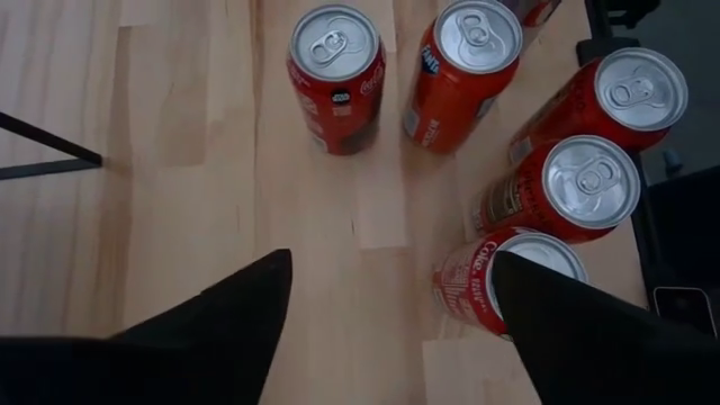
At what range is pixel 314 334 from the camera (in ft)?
0.994

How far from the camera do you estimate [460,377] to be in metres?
0.295

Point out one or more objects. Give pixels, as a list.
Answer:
- red Coke can (486,282)

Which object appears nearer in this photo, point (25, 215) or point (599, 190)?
point (599, 190)

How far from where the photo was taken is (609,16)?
0.376 metres

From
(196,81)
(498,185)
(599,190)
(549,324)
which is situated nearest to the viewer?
(549,324)

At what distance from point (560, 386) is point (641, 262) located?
0.310 metres

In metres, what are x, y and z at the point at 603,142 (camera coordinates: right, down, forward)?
(0.139, -0.037, 0.208)

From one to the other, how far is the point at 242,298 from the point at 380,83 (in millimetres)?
196

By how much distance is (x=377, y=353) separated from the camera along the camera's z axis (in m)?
0.300

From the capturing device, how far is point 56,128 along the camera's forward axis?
0.343 m

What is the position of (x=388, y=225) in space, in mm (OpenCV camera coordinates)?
(23, 17, 322)

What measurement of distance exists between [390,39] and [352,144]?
0.432 feet

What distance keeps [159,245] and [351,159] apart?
0.187 m

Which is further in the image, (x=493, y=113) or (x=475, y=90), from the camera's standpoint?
(x=493, y=113)

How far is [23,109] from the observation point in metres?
0.347

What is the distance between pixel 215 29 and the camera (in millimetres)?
364

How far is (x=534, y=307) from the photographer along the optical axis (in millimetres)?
85
